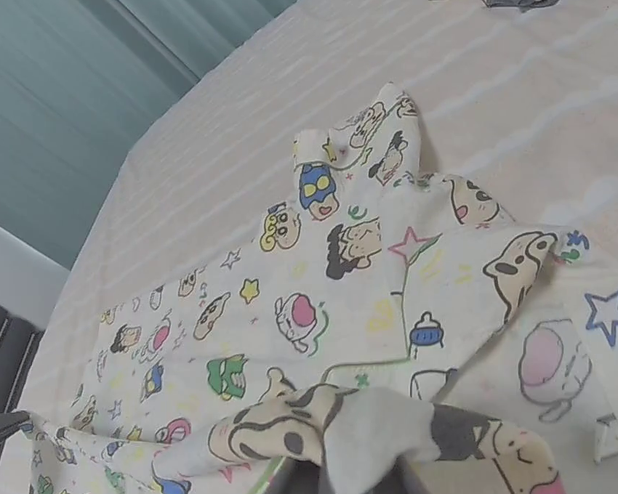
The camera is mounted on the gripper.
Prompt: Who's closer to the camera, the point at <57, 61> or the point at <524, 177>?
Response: Closer: the point at <524, 177>

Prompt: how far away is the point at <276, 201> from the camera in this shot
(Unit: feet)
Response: Its depth is about 1.3 feet.

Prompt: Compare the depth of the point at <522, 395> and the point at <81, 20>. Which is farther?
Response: I'd go with the point at <81, 20>.

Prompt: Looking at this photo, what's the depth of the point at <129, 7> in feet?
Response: Looks like 4.2 feet.

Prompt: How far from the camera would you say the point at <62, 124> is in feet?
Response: It's about 5.4 feet away.

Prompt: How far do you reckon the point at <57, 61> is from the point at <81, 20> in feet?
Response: Straight line: 0.8 feet.

